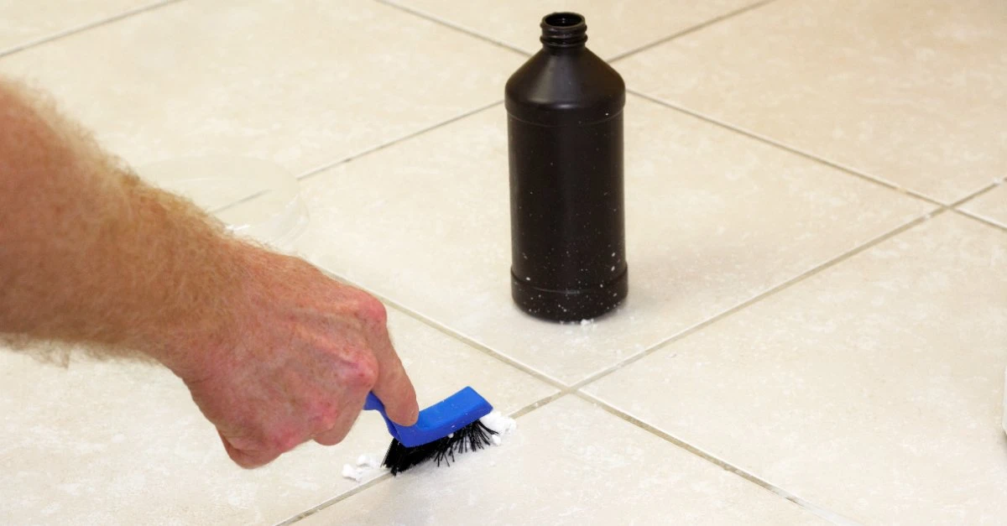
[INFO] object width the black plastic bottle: 0.063 m
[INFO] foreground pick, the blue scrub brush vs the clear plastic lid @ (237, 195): the blue scrub brush
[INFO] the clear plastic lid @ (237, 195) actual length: 0.119 m
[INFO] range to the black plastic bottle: 1.165 m
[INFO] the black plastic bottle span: 0.177 m
